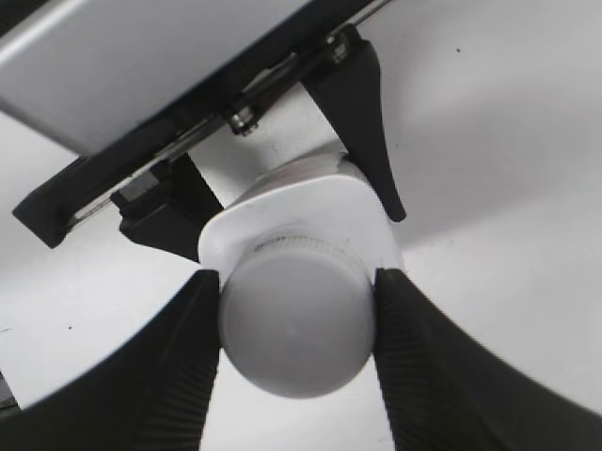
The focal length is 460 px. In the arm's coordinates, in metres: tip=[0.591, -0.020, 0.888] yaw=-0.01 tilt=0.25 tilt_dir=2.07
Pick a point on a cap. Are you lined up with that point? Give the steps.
Cap: at (296, 330)
Where the gripper would land: (298, 305)
Offset right in the picture ≈ 0.002 m
Offset up in the picture ≈ 0.005 m, ignoring height (the point only appears below the landing spot because of the viewpoint)
Picture right, in the arm's axes = (cos(yaw), sin(yaw)) = (cos(-0.01), sin(-0.01)) = (1.000, -0.010)
Picture up, in the arm's axes = (-sin(yaw), cos(yaw)) = (0.010, 1.000)
Move = offset right * picture right + offset up * picture up = 0.002 * (1.000, -0.010) + 0.005 * (0.010, 1.000) = (0.002, 0.005) m
New position = tip + move = (0.591, -0.020) + (0.002, 0.005) = (0.593, -0.015) m
Length of the move = sqrt(0.002^2 + 0.005^2) = 0.005 m
Lined up (within 0.02 m)? 0.005 < 0.02, so yes
